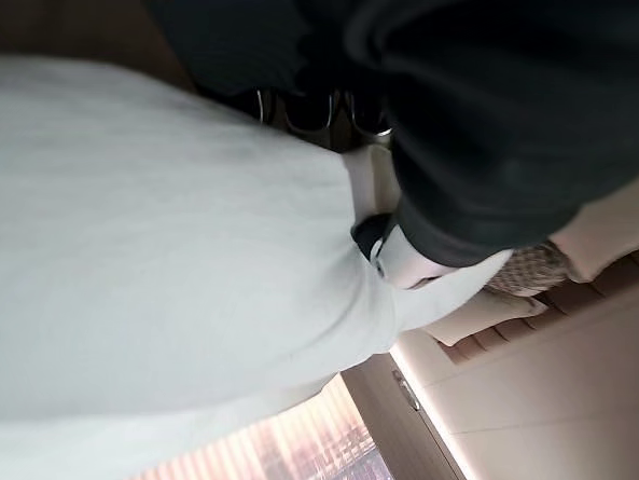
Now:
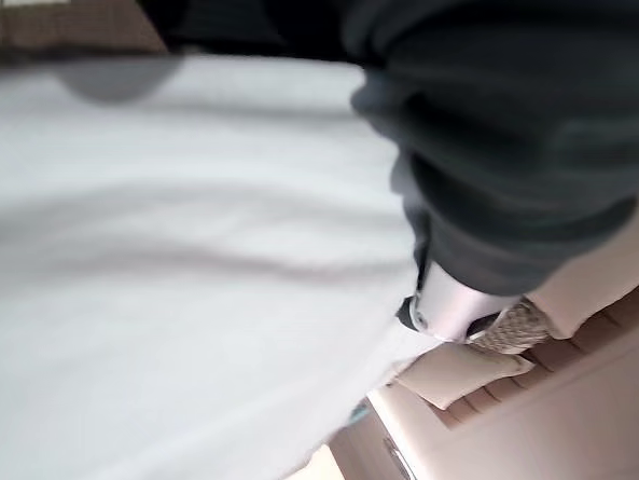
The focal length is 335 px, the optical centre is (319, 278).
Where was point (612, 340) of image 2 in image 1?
[633, 285]
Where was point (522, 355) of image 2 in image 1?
[536, 297]
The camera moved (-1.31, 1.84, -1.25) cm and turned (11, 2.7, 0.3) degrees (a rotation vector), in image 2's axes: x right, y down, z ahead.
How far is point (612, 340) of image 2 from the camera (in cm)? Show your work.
Match in image 1: (633, 285)
Lens distortion: small
With the camera's turn undone = (633, 285) rotated by (-11, -2.7, -0.3) degrees = (611, 347)
Shift in y = 347 - 340 = 7 px, too small to triangulate
Estimated depth ≈ 94.6 cm
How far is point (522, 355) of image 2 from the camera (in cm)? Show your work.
Match in image 1: (536, 297)
Lens distortion: small
With the camera's turn undone = (536, 297) rotated by (-11, -2.7, -0.3) degrees = (520, 360)
Shift in y = 360 - 355 = 5 px, too small to triangulate
Estimated depth ≈ 107.4 cm
